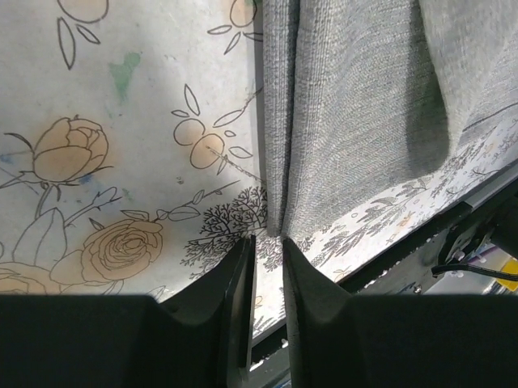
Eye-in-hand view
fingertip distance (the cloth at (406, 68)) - 9 centimetres
